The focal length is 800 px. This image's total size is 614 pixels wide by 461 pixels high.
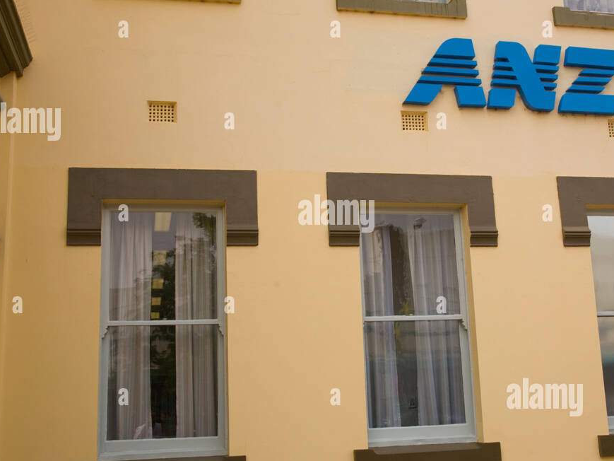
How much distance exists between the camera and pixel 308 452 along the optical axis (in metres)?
5.43

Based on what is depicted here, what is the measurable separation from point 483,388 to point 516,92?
2.37 meters

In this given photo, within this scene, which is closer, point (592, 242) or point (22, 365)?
point (22, 365)

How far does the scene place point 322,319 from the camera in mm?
5671

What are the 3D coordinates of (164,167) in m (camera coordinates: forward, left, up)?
(5.78, 1.02, 0.45)

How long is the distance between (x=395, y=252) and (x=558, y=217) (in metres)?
1.31

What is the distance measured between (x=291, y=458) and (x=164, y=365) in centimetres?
110

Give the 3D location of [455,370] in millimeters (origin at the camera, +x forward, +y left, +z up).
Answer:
(5923, -1116, -1055)

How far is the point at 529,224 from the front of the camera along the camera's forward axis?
20.0ft

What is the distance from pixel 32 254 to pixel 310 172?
2.03 metres

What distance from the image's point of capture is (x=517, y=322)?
5.88m

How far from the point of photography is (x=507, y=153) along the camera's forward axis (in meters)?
6.20

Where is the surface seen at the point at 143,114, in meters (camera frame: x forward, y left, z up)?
(5.86, 1.19, 0.85)

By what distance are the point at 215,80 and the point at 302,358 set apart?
2157 mm

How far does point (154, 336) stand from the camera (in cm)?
567

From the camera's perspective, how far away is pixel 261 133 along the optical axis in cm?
594

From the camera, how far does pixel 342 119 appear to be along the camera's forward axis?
6075 mm

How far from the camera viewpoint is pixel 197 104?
5917mm

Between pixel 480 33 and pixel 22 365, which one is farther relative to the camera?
pixel 480 33

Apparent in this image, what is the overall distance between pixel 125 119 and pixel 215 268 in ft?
4.12

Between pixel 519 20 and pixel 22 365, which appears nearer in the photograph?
pixel 22 365
